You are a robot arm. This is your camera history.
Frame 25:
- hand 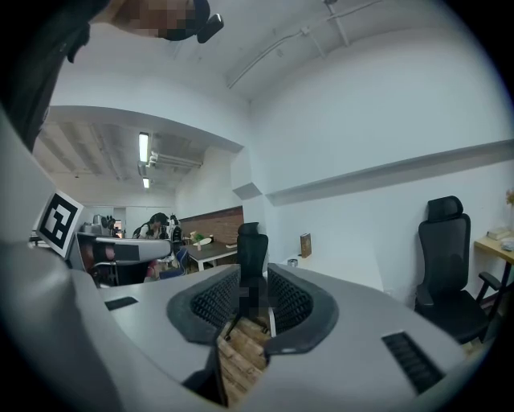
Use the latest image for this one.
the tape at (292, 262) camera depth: 959mm
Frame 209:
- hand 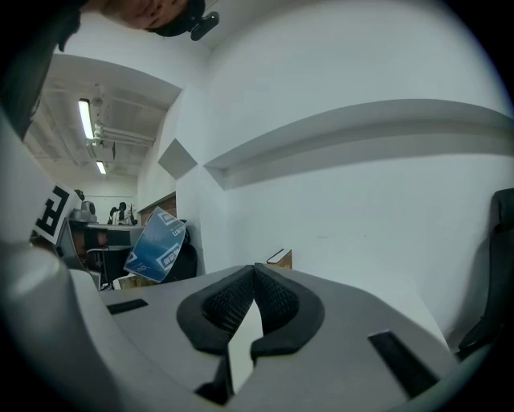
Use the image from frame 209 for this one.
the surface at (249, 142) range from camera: 492mm
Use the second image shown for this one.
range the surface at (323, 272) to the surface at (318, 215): 256mm
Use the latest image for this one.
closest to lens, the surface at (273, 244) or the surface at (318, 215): The surface at (318, 215)
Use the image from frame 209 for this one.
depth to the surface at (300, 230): 522mm
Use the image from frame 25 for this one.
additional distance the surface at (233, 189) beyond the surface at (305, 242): 470mm
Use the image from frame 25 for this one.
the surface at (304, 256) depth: 1097mm
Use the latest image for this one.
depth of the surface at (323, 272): 457mm
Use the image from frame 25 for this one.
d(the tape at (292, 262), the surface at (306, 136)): 1181mm
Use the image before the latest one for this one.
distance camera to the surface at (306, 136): 1071mm
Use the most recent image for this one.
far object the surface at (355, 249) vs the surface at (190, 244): The surface at (190, 244)
